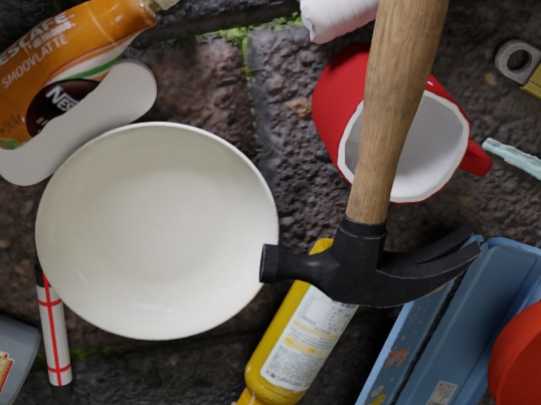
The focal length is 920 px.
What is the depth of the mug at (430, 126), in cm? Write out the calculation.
Opposite edges: (347, 47), (431, 196)
True size ≈ 11.8 cm
Size in the image = √((431 - 347)² + (196 - 47)²) = 171 px
Distance from the camera = focal length × true size / size in the image = 920 × 11.8 / 171 = 63.5 cm
